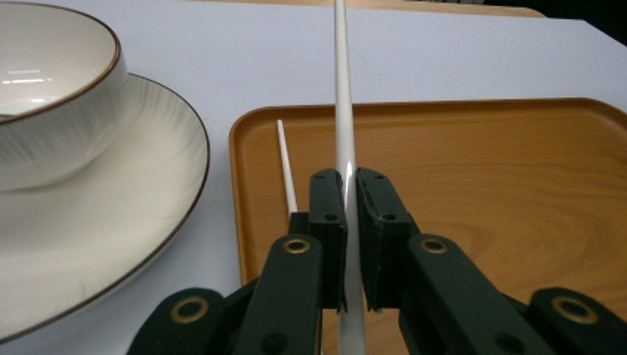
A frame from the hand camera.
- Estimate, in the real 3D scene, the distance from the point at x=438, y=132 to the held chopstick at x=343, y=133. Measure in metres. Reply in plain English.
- Straight-line distance, the point at x=438, y=132 to the held chopstick at x=343, y=133: 0.175 m.
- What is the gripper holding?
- A white chopstick
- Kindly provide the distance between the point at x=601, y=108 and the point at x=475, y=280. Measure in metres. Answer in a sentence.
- The vector from the point at x=601, y=108 to the point at x=475, y=280 has a length of 0.378 m.
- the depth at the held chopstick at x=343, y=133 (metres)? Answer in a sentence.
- Along the camera's viewing axis, the held chopstick at x=343, y=133 is 0.122 m out.
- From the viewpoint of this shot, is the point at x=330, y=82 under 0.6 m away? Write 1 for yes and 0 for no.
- 1
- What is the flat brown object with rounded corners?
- It is a wooden tray.
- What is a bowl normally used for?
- It is normally used for holding food such as soup or rice.
